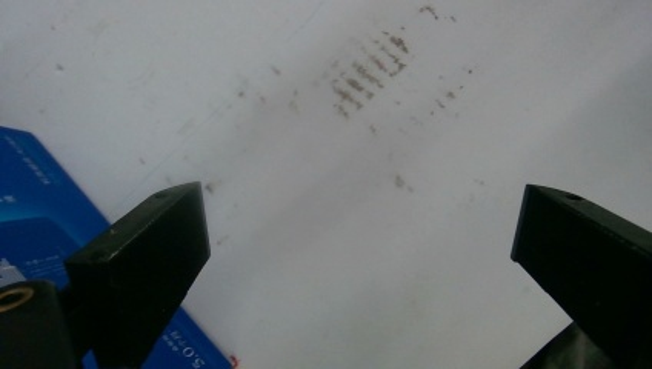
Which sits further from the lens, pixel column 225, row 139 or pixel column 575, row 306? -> pixel column 225, row 139
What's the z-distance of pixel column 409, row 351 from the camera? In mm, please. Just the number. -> 251
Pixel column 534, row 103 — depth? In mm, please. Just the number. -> 247
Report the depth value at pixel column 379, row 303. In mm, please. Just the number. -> 252
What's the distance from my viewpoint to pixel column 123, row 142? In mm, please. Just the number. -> 262
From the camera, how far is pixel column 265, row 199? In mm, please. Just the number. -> 256
